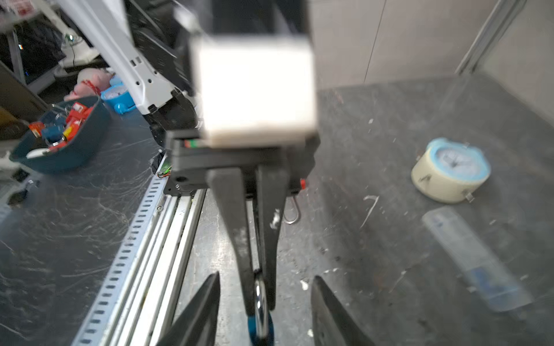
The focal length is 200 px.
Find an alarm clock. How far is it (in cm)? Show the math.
Pixel: (451, 169)
Endpoints: (434, 199), (468, 145)
Size in pixels = √((468 - 434)² + (199 - 145)²) = 64 px
Real size ≈ 10.1 cm
Depth = focal length × real size / size in pixels = 200 × 10.1 / 64 = 31.6 cm
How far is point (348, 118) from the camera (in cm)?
48.6
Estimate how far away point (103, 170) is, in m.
0.493
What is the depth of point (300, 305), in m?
0.273
